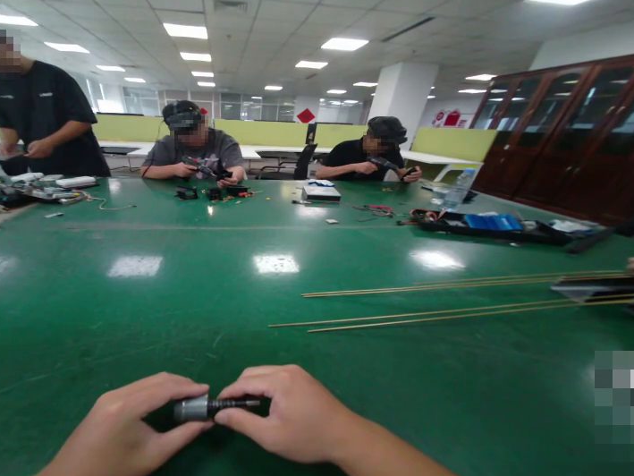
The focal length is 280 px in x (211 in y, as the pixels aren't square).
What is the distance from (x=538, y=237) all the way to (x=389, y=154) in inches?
35.41

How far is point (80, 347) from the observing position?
1.147 ft

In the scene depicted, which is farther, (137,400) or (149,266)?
(149,266)

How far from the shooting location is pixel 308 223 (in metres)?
0.960

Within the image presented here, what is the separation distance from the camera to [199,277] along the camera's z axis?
0.562m

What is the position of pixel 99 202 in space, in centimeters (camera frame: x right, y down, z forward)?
(-83.1, -17.9, 91.6)

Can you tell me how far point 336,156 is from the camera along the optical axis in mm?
1756

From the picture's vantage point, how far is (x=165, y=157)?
1404mm

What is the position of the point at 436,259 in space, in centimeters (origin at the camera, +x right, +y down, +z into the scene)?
(30.1, 7.3, 81.2)

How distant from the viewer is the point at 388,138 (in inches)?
62.13

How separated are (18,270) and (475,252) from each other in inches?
45.01

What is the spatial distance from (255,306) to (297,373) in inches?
9.46

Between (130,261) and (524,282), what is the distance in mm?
911

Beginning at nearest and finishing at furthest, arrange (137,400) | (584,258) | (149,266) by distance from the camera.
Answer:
(137,400) → (149,266) → (584,258)

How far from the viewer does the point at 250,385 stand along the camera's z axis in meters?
0.278

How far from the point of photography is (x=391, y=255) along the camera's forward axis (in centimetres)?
79.6

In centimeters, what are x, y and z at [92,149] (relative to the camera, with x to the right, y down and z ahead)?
(-121.4, -64.4, 127.3)

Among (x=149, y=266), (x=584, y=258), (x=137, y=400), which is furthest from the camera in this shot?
(x=584, y=258)

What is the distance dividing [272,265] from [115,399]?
0.451 meters

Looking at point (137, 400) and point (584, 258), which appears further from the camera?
point (584, 258)

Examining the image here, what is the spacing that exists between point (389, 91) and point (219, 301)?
685.3 cm

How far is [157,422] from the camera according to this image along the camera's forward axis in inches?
9.53
